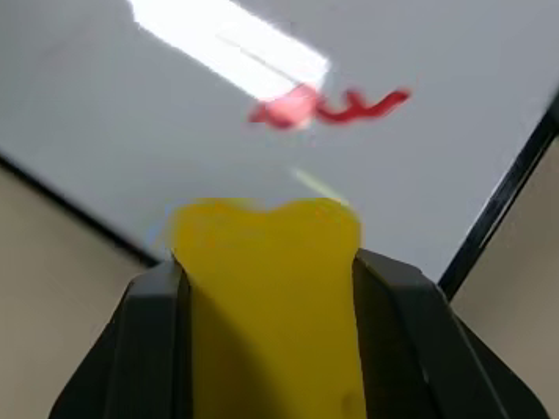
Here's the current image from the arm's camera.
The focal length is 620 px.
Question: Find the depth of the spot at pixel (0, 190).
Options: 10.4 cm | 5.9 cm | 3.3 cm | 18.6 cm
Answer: 18.6 cm

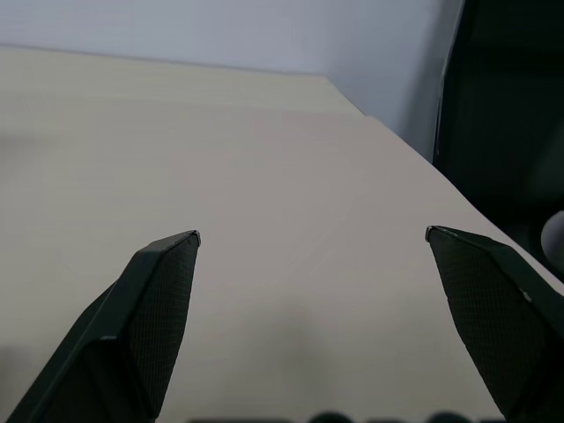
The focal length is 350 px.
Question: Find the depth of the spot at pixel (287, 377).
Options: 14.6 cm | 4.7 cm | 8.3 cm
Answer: 14.6 cm

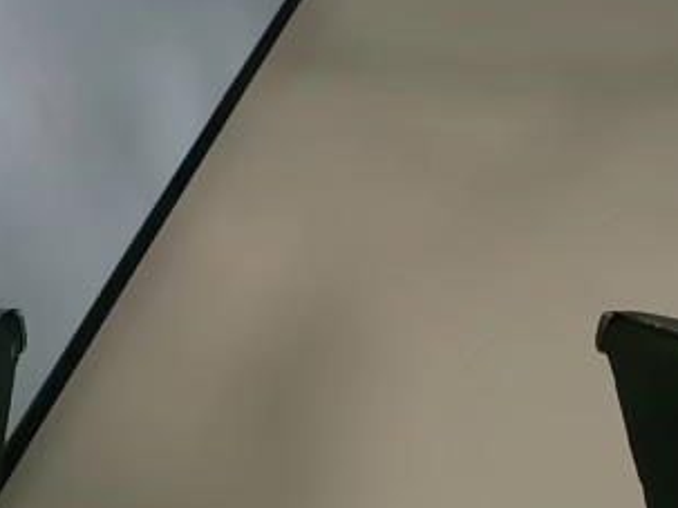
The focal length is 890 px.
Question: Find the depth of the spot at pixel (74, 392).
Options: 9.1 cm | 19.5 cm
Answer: 19.5 cm

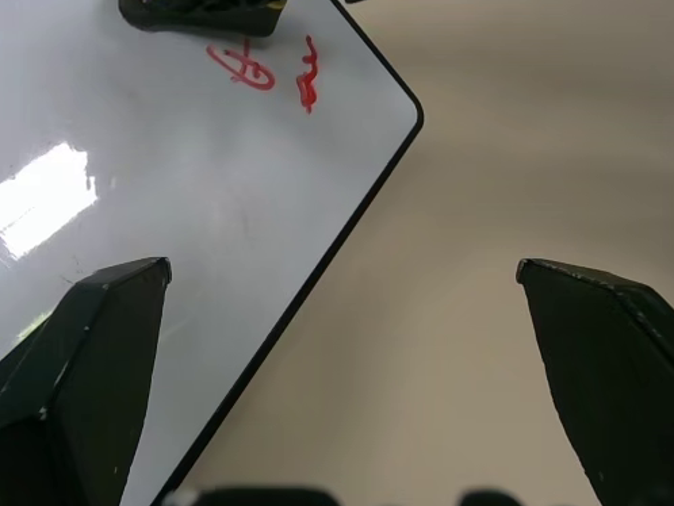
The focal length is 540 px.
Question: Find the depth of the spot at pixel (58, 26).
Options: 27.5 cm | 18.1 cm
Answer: 18.1 cm

